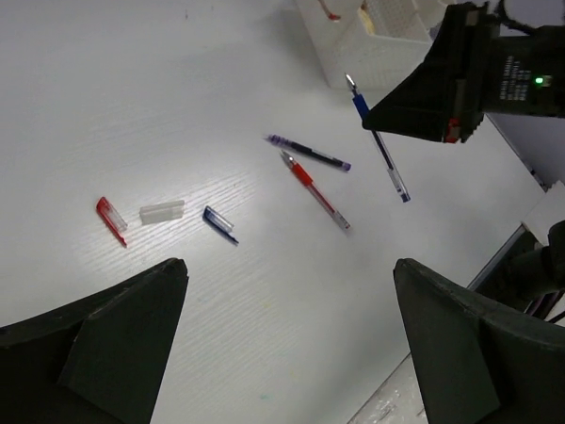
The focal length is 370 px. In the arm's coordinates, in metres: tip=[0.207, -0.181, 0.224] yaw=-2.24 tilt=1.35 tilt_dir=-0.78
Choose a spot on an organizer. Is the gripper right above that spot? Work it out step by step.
Organizer: at (379, 57)
Spot straight below the gripper: (197, 337)
Error right in the picture ≈ 0.190 m
Error up in the picture ≈ 0.369 m
Picture right, in the arm's axes = (cos(yaw), sin(yaw)) = (cos(-2.24), sin(-2.24)) = (-0.620, -0.784)
Picture up, in the arm's axes = (-sin(yaw), cos(yaw)) = (0.784, -0.620)
Move = error right * picture right + error up * picture up = 0.190 * (-0.620, -0.784) + 0.369 * (0.784, -0.620) = (0.171, -0.378) m
Target = tip + move = (0.207, -0.181) + (0.171, -0.378) = (0.378, -0.559) m
Distance to move = sqrt(0.171^2 + (-0.378)^2) = 0.415 m
Lined up (within 0.02 m)? 0.415 >= 0.02, so no
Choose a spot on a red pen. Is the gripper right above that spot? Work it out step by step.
Red pen: at (296, 168)
Spot straight below the gripper: (197, 337)
Error right in the picture ≈ 0.094 m
Error up in the picture ≈ 0.202 m
Picture right, in the arm's axes = (cos(yaw), sin(yaw)) = (cos(-2.24), sin(-2.24)) = (-0.620, -0.784)
Picture up, in the arm's axes = (-sin(yaw), cos(yaw)) = (0.784, -0.620)
Move = error right * picture right + error up * picture up = 0.094 * (-0.620, -0.784) + 0.202 * (0.784, -0.620) = (0.100, -0.199) m
Target = tip + move = (0.207, -0.181) + (0.100, -0.199) = (0.307, -0.380) m
Distance to move = sqrt(0.100^2 + (-0.199)^2) = 0.223 m
Lined up (within 0.02 m)? 0.223 >= 0.02, so no
